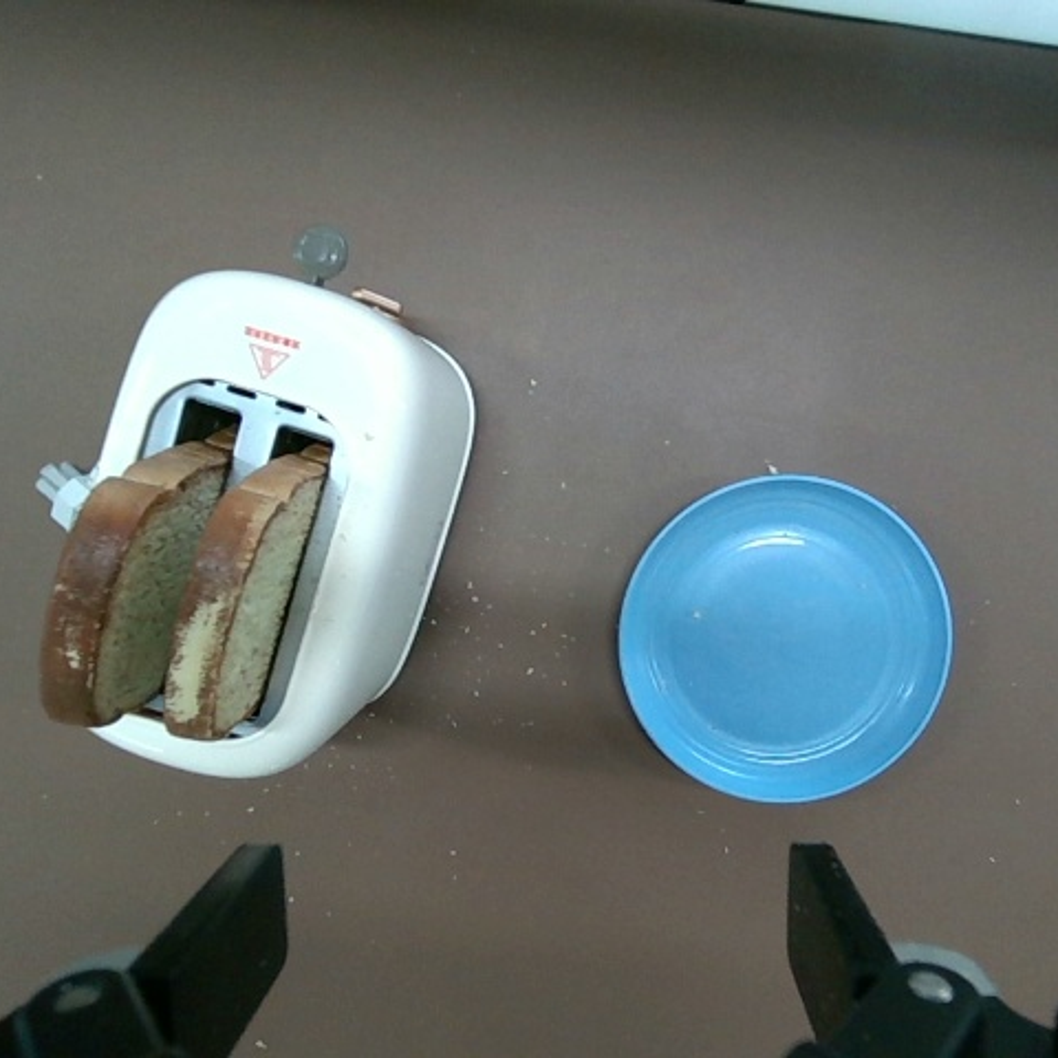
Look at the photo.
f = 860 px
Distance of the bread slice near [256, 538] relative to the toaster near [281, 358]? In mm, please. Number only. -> 98
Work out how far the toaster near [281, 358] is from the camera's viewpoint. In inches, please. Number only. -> 14.0
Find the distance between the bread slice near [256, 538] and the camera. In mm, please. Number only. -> 296
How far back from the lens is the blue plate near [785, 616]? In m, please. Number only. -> 0.523
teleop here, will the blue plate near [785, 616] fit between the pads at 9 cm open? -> nope
